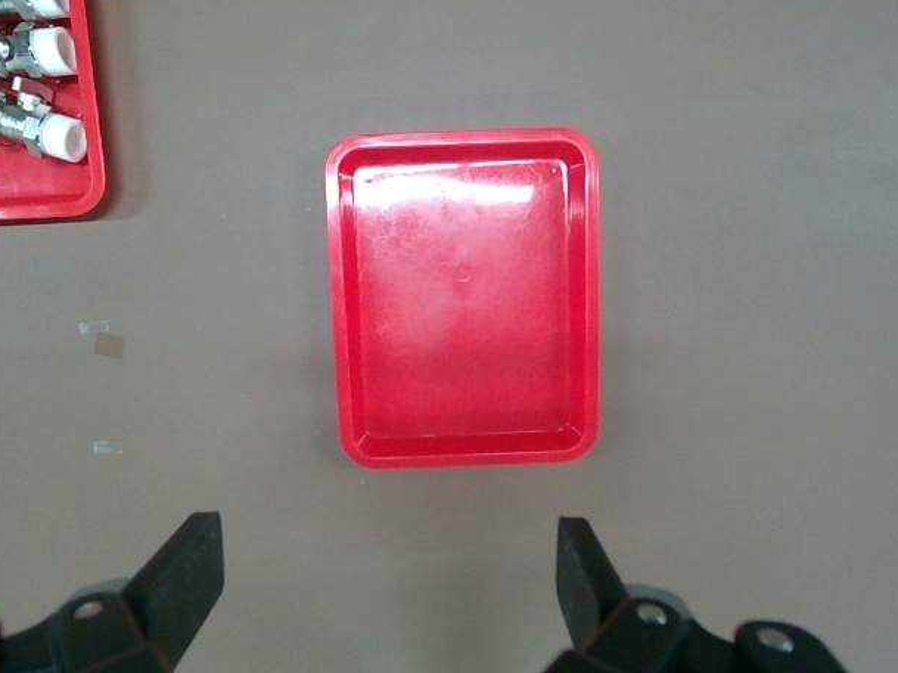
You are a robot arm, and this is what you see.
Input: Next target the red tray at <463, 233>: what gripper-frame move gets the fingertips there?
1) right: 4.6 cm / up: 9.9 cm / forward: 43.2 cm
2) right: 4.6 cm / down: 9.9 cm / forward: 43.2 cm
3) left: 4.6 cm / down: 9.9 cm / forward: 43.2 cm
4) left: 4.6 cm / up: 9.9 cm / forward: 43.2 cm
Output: 1
